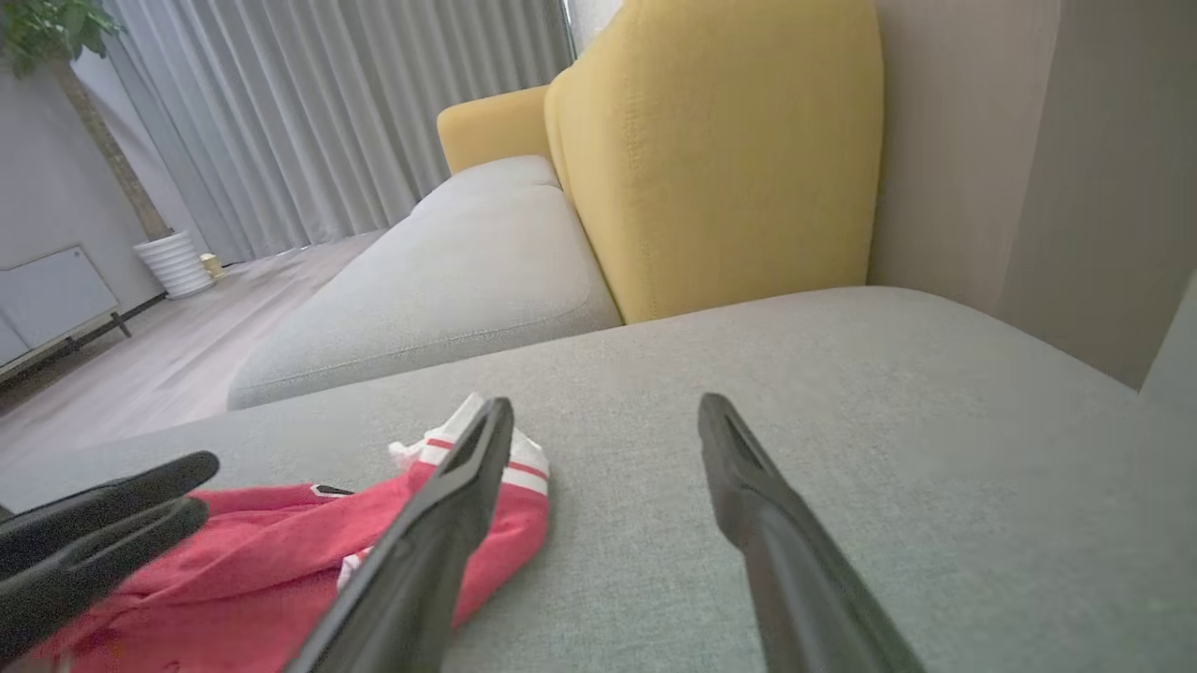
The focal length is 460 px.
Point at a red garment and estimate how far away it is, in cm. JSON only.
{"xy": [218, 610], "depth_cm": 21.2}
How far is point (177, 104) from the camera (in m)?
2.990
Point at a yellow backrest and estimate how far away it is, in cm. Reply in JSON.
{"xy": [713, 108], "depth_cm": 45.8}
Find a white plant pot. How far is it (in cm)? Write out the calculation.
Position in the image: (168, 253)
Opposite edges: (155, 276), (197, 253)
Apparent size = sqrt((197 - 155)^2 + (276 - 253)^2) = 48 px
Real size ≈ 27.9 cm
Distance from the camera = focal length * real size / apparent size = 460 * 27.9 / 48 = 267.4 cm
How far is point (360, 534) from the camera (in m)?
0.222
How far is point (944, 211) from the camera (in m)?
0.454
